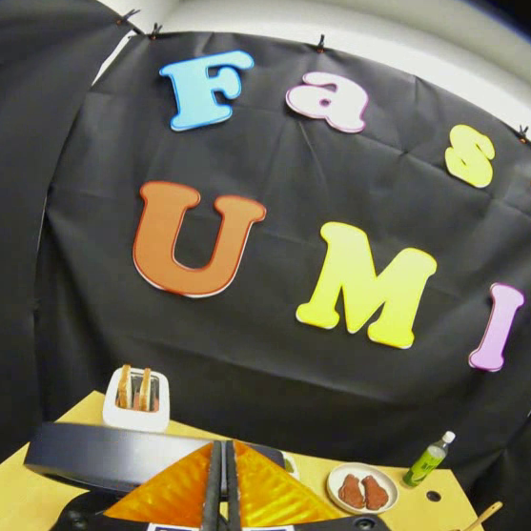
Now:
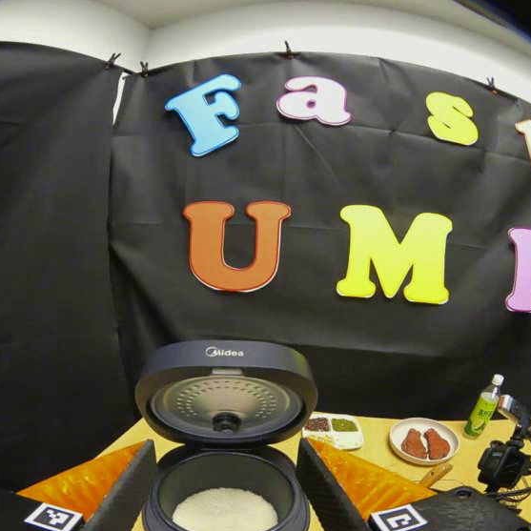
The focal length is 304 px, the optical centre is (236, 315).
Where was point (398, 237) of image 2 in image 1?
[377, 269]
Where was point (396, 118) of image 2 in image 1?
[412, 141]
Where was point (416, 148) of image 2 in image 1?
[423, 177]
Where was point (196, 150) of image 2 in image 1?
[177, 123]
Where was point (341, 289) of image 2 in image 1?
[301, 314]
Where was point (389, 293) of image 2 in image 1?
[352, 327]
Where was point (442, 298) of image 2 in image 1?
[406, 343]
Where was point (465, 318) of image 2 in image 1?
[424, 367]
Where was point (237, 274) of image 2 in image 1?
[186, 274]
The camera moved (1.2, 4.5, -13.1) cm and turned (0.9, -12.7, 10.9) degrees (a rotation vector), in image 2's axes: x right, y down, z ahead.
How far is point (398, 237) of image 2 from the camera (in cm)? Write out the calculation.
In image 1: (377, 269)
Lens distortion: too large to triangulate
Depth ≈ 73.5 cm
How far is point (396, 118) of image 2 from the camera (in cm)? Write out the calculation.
In image 1: (412, 141)
Lens distortion: too large to triangulate
Depth ≈ 62.9 cm
